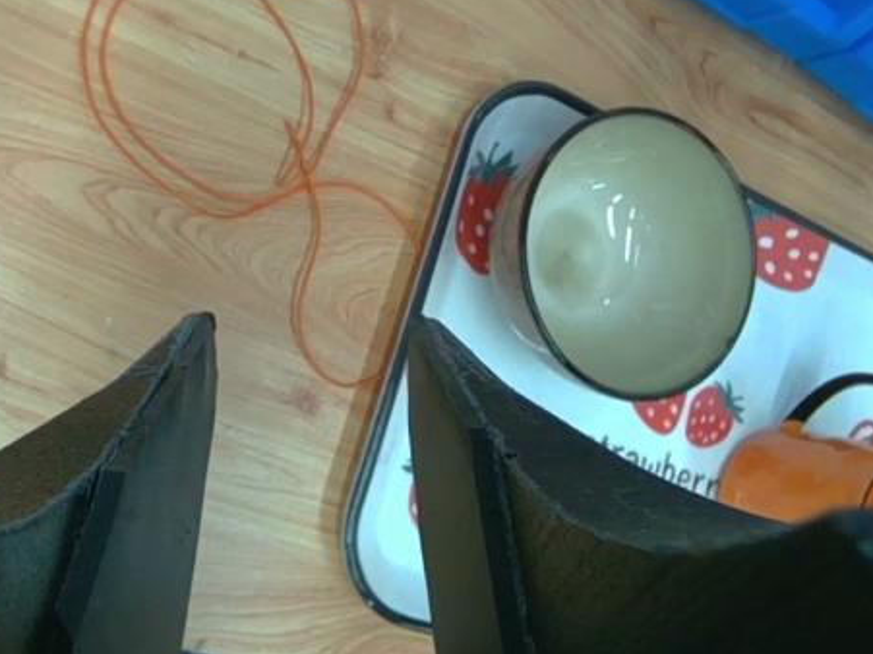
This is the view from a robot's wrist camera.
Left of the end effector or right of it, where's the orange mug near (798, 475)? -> Right
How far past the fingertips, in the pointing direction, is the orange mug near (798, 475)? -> 9.4 cm
